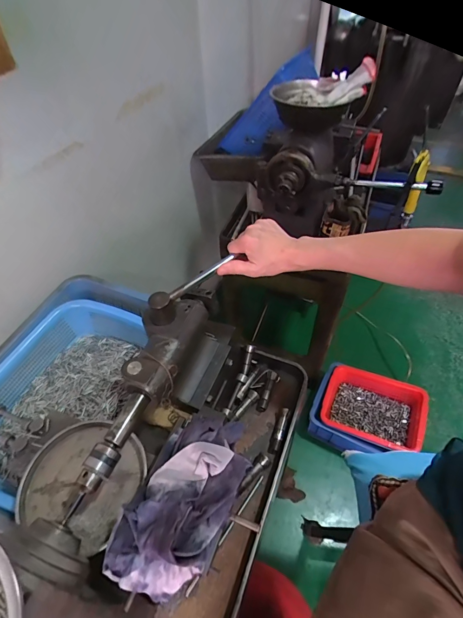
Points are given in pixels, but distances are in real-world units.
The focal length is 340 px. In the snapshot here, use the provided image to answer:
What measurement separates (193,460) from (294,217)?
66.0 cm

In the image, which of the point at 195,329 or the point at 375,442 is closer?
the point at 195,329

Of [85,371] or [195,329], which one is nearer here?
[195,329]

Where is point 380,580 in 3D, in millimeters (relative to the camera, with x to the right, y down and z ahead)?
(145, 265, 327)

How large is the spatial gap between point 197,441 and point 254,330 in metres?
1.001

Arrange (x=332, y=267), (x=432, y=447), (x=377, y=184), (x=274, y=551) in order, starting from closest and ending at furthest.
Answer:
(x=332, y=267) → (x=377, y=184) → (x=274, y=551) → (x=432, y=447)

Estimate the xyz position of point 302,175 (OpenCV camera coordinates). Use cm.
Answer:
(15.5, -29.1, 73.2)

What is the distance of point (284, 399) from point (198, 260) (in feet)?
2.917

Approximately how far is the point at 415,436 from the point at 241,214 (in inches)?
36.03

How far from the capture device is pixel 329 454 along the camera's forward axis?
48.59 inches

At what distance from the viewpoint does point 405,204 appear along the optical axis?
2.364ft

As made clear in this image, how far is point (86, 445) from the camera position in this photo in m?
0.443

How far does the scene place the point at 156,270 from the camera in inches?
43.35

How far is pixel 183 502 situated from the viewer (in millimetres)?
327

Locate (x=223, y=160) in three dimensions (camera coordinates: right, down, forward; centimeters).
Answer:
(-2.6, -48.0, 108.5)

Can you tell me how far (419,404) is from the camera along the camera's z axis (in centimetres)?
117.1

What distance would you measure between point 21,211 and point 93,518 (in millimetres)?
581

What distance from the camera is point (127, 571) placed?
1.040 ft

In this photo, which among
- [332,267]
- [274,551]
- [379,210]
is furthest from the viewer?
[379,210]

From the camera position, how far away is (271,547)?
1.061 meters

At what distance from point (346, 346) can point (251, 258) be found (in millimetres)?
1243

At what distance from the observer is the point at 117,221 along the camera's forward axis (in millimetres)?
910

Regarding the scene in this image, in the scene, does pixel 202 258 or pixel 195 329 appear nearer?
pixel 195 329
